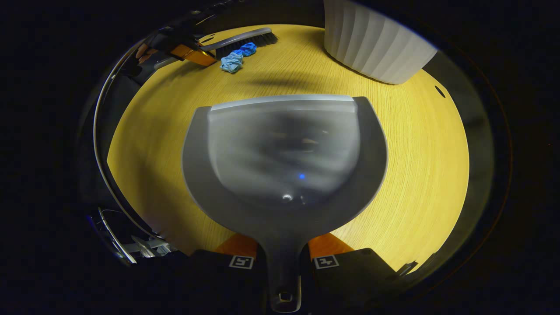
dustpan (x, y): x=284, y=153
camera-to-point at x=191, y=239 distance (centimeters): 14
